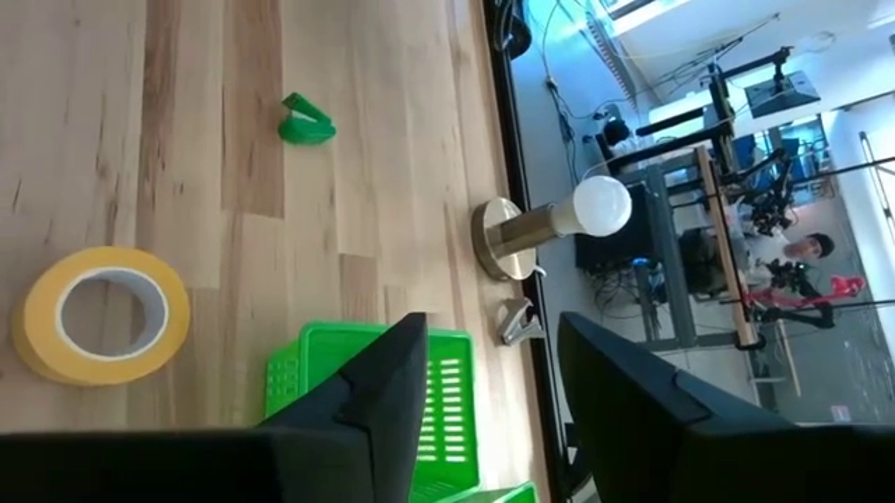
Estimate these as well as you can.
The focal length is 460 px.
The yellow tape roll at x=98, y=315 is at a depth of 0.22 m.
The off-center distance of the yellow tape roll at x=98, y=315 from the gripper centerline is 0.18 m left.
